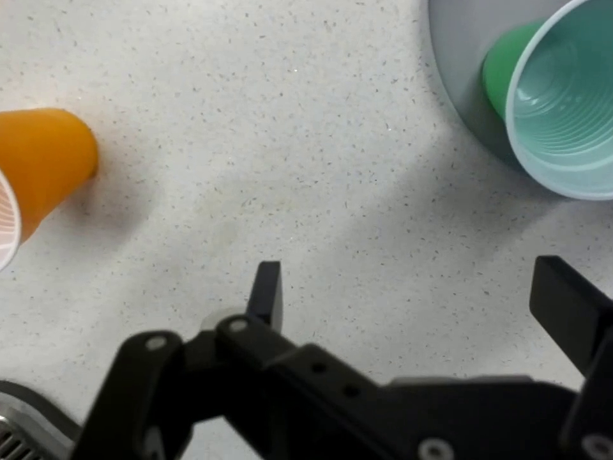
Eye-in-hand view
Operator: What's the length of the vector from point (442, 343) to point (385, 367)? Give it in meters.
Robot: Estimated: 0.055 m.
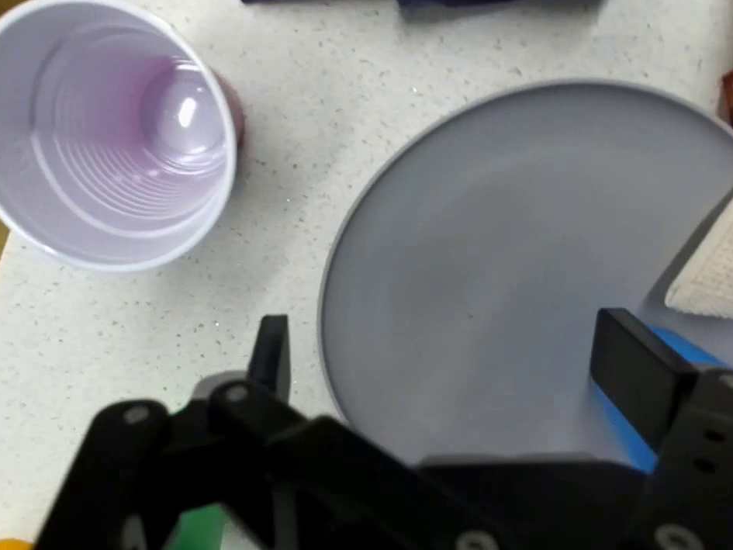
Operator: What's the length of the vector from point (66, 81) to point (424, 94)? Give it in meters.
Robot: Estimated: 0.170 m.
